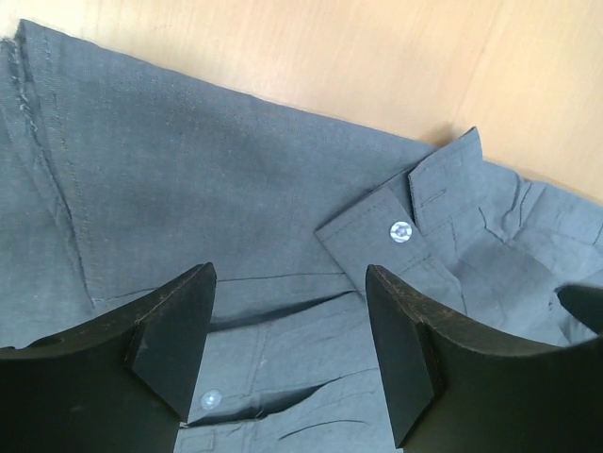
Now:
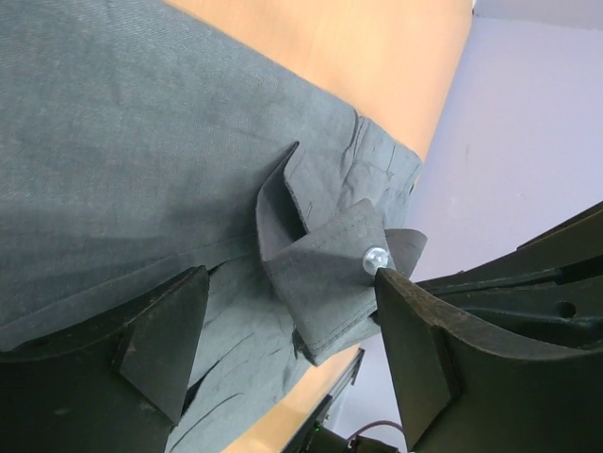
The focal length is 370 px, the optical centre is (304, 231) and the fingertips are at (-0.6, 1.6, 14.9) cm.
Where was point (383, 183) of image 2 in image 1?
[587, 257]
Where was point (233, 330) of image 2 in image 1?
[357, 355]
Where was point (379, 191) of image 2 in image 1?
[580, 265]
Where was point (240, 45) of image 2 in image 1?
[359, 129]
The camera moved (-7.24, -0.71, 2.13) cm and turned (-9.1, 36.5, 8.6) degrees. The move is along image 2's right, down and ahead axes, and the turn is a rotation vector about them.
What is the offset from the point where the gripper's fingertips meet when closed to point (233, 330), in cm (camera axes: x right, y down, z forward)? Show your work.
Match in image 1: (357, 355)
Lens distortion: small
Without the rotation = (357, 355) rotated by (9.1, -36.5, -8.6) degrees = (124, 310)
Parallax in x = 124 - 233 = -109 px
Pixels from centre = 124 - 304 = -180 px
Depth = (focal length * move right - pixels from centre * move ahead) / parallax = (370 * (-7.24) - (-180) * 2.13) / (-109) = (-2678.8 - (-383.4)) / (-109) = -2295.4 / (-109) = 21.1 cm
Right of the camera = (x - centre x) * depth / focal length = (233 - 304) * 21.1 / 370 = -4.0 cm
Down from the camera = (y - centre y) * depth / focal length = (330 - 231) * 21.1 / 370 = 5.6 cm
Offset = (right, down, depth) - fingertips = (-4.0, 5.6, 21.1) - (-0.6, 1.6, 14.9) = (-3.4, 4.0, 6.2) cm
Between the fingers? no
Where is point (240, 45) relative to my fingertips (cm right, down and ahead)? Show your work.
Match in image 1: (359, 129)
Lens distortion: small
Without the rotation = (359, 129) rotated by (9.1, -36.5, -8.6) degrees = (76, 52)
Parallax in x = 76 - 240 = -164 px
Pixels from centre = 76 - 304 = -228 px
Depth = (focal length * move right - pixels from centre * move ahead) / parallax = (370 * (-7.24) - (-228) * 2.13) / (-164) = (-2678.8 - (-485.64)) / (-164) = -2193.16 / (-164) = 13.4 cm
Right of the camera = (x - centre x) * depth / focal length = (240 - 304) * 13.4 / 370 = -2.3 cm
Down from the camera = (y - centre y) * depth / focal length = (45 - 231) * 13.4 / 370 = -6.7 cm
Offset = (right, down, depth) - fingertips = (-2.3, -6.7, 13.4) - (-0.6, 1.6, 14.9) = (-1.7, -8.3, -1.5) cm
Between the fingers? no
